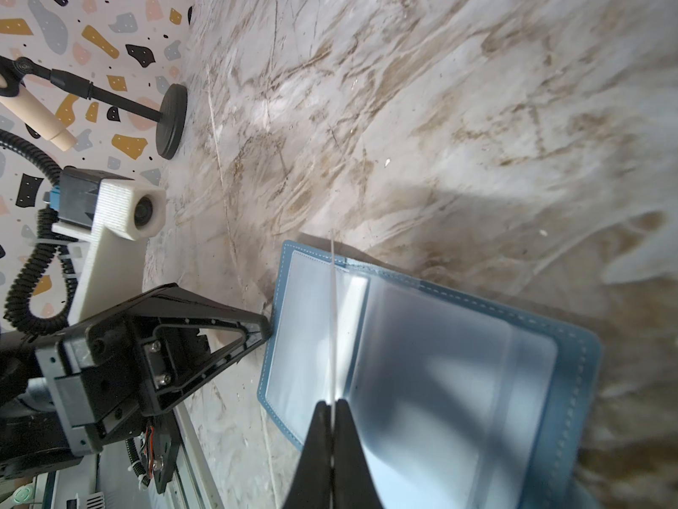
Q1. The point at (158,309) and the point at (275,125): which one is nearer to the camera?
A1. point at (158,309)

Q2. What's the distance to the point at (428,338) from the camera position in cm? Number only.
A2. 11.9

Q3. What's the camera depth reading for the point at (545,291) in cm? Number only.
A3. 9.5

